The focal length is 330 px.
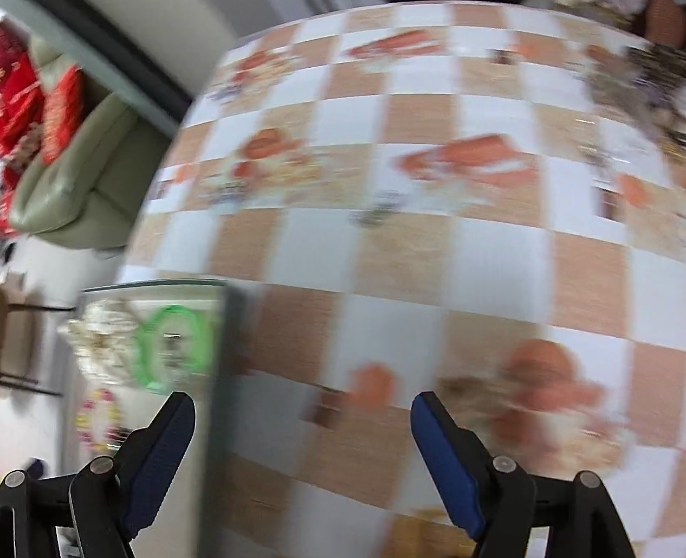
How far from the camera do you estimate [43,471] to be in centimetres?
15.0

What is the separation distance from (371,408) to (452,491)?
12.1 centimetres

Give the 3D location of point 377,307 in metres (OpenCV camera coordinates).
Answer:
(0.023, 0.018, 0.213)

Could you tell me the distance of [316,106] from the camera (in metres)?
0.297

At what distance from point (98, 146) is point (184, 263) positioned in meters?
0.771

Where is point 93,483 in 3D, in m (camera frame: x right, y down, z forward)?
(-0.058, 0.048, 0.051)

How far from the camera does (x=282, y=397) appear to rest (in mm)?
212

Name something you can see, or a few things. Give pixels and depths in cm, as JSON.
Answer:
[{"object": "checkered tablecloth", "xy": [419, 243], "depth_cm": 21.9}]

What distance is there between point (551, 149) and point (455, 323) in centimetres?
16.1

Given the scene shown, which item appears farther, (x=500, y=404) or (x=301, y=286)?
(x=301, y=286)

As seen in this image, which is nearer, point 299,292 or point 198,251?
point 299,292

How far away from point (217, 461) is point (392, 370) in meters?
0.135

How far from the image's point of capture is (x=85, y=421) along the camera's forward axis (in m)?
0.253

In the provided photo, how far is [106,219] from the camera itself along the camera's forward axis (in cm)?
84.4

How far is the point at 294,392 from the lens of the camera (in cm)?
21.1

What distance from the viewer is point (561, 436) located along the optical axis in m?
0.149

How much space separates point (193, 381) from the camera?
0.760 feet

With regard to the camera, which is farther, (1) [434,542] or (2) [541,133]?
(2) [541,133]
